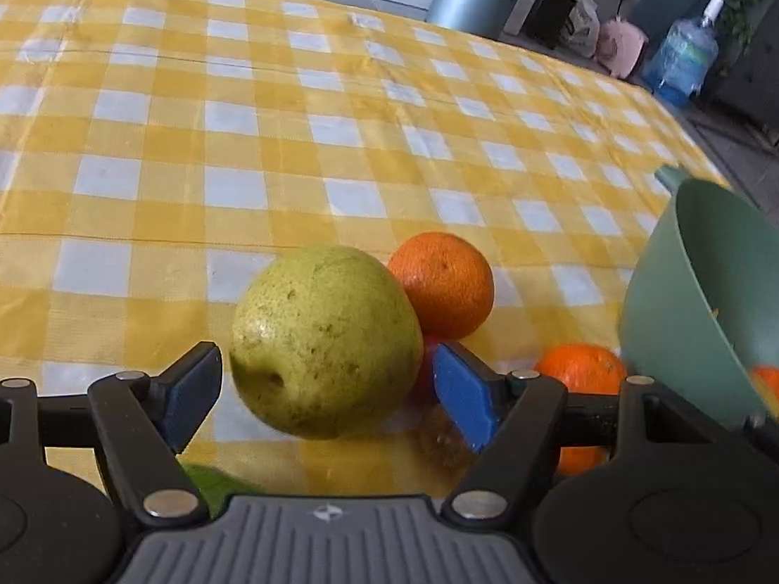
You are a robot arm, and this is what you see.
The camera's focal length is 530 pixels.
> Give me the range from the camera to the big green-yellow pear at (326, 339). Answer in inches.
5.7 in
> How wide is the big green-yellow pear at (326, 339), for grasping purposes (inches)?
2.3 in
